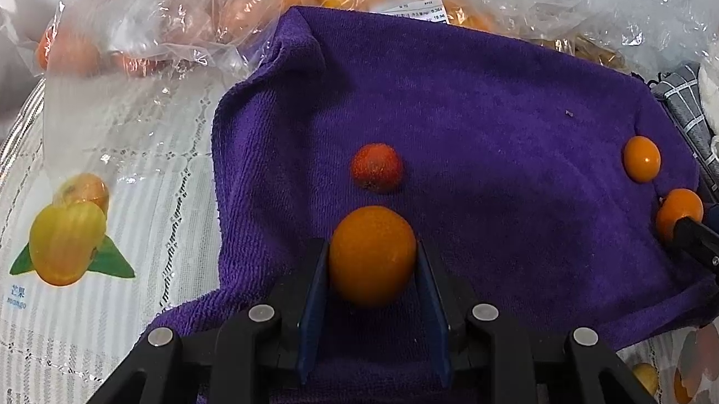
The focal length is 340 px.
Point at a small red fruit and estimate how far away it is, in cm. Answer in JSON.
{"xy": [376, 167], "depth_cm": 15.0}
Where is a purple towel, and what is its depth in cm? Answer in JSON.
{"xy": [488, 122], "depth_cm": 21.0}
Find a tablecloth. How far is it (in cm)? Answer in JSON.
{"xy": [118, 276], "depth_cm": 11.5}
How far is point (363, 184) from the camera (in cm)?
15.6
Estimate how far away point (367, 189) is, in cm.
15.9
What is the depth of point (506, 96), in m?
0.234
